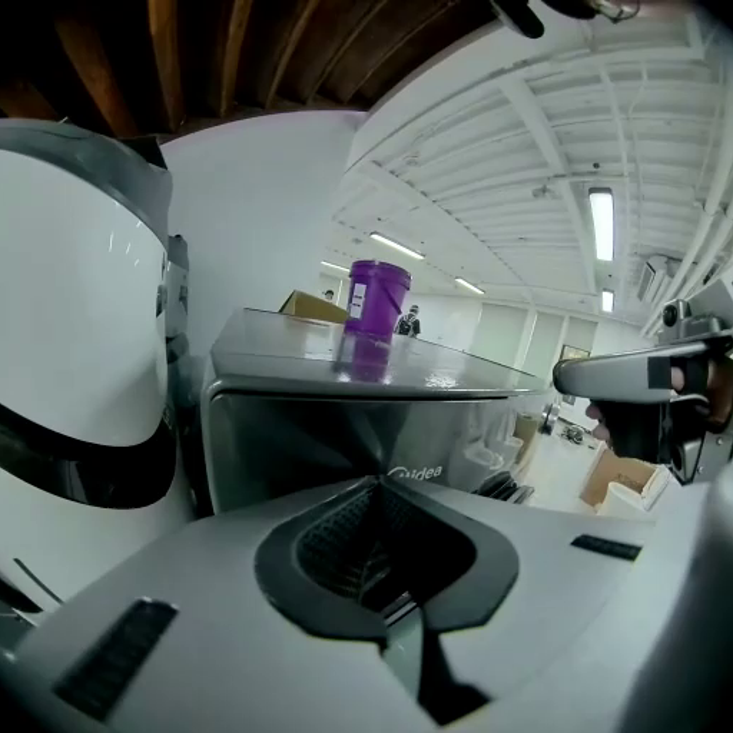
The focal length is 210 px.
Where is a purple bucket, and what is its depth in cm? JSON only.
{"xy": [380, 287], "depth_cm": 50.1}
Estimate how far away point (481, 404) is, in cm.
14.2
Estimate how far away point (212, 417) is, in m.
0.065
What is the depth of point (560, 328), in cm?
431.7
